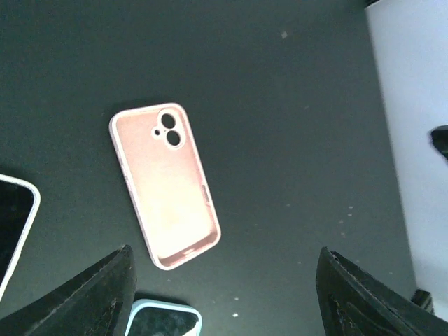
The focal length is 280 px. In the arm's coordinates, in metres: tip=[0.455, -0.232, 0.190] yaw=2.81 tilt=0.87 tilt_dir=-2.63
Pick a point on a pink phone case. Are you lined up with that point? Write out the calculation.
Pink phone case: pixel (168, 190)
Where the gripper would land if it went straight down: (101, 235)
Gap right in the image ≈ 0.059 m
Gap up in the image ≈ 0.041 m
Image right, in the arm's axes = (cos(yaw), sin(yaw)) = (cos(2.81), sin(2.81)) = (-0.946, 0.326)
Image up, in the arm's axes = (-sin(yaw), cos(yaw)) = (-0.326, -0.946)
Move = gap right · image right + gap up · image up = 0.059 · (-0.946, 0.326) + 0.041 · (-0.326, -0.946) = (-0.069, -0.020) m
New position = tip + move = (0.455, -0.232) + (-0.069, -0.020) = (0.386, -0.252) m
Length of the move = √((-0.069)² + (-0.020)²) = 0.072 m
Lined up (within 0.02 m)? 0.072 ≥ 0.02, so no
